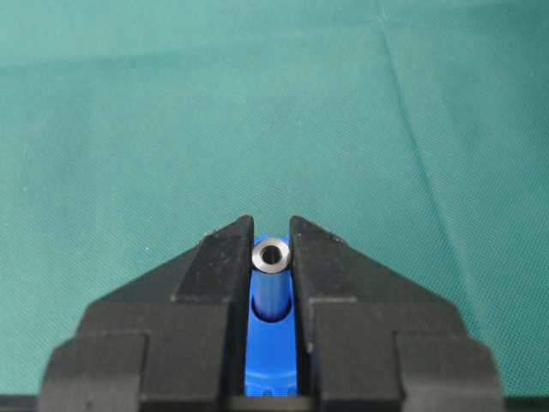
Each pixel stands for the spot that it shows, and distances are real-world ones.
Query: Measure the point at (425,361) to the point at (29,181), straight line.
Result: ~23.0 cm
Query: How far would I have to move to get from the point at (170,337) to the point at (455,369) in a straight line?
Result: ~4.2 cm
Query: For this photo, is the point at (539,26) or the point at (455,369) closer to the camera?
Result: the point at (455,369)
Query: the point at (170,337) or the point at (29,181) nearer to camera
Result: the point at (170,337)
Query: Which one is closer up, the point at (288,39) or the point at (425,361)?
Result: the point at (425,361)
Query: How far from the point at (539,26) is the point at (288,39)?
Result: ~13.7 cm
